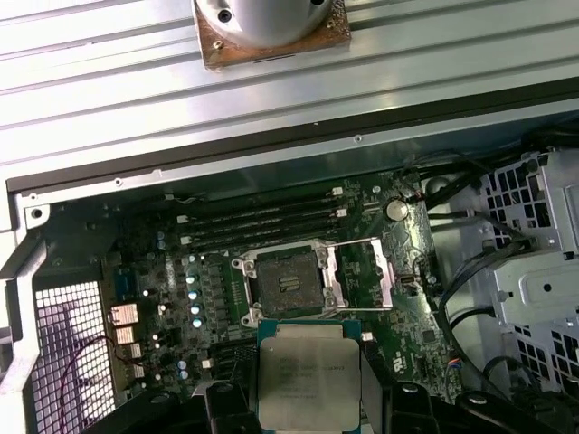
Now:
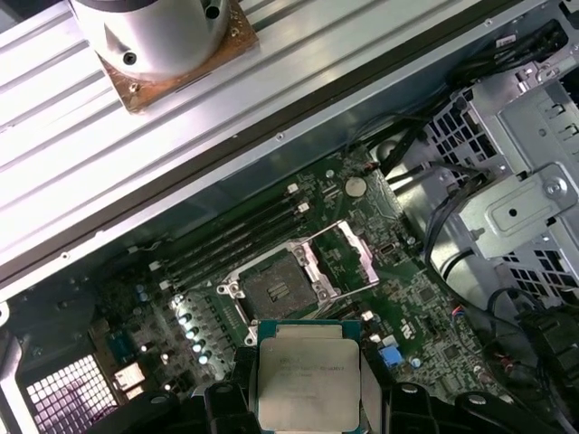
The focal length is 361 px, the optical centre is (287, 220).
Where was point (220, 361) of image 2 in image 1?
[212, 330]
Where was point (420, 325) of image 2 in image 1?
[413, 363]
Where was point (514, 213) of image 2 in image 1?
[548, 289]
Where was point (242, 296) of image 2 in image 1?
[254, 276]
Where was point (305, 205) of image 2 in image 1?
[344, 211]
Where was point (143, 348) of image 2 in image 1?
[145, 292]
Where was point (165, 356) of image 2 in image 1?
[162, 307]
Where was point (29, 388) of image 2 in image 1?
[38, 292]
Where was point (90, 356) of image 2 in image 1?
[95, 283]
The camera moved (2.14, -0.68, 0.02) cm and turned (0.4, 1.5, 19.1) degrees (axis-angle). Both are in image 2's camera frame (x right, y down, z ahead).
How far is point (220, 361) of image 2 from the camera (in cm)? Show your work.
Match in image 1: (212, 330)
Lens distortion: small
Corrected for the turn = (212, 330) rotated by (-0.4, -1.5, -19.1) degrees = (243, 353)
Disparity in x = 243 - 220 = 23 px
Pixels from centre = 243 - 287 = -44 px
Depth = (focal length * move right - pixels from centre * move ahead) / disparity = (361 * 2.14 - (-44) * 0.02) / 23 = (772.54 - (-0.88)) / 23 = 773.42 / 23 = 33.6 cm
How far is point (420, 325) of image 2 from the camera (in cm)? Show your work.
Match in image 1: (413, 363)
Lens distortion: small
Corrected for the turn = (413, 363) rotated by (-0.4, -1.5, -19.1) degrees = (443, 317)
Disparity in x = 443 - 420 = 23 px
Pixels from centre = 443 - 287 = 156 px
Depth = (focal length * move right - pixels from centre * move ahead) / disparity = (361 * 2.14 - 156 * 0.02) / 23 = (772.54 - 3.12) / 23 = 769.42 / 23 = 33.5 cm
